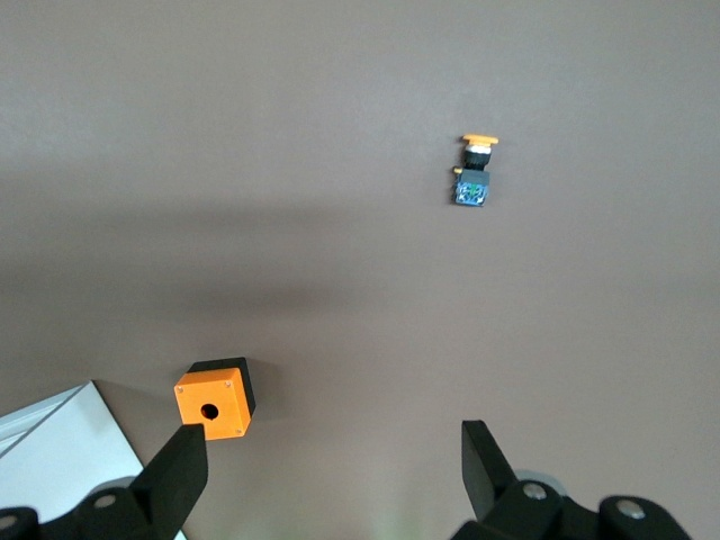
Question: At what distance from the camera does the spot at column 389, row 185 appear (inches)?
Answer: 20.3 inches

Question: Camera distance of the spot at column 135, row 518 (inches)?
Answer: 3.9 inches

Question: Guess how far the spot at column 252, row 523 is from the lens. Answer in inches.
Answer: 25.1 inches

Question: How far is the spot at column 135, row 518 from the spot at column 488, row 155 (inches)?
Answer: 18.4 inches

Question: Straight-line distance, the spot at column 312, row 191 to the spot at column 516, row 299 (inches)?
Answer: 11.3 inches

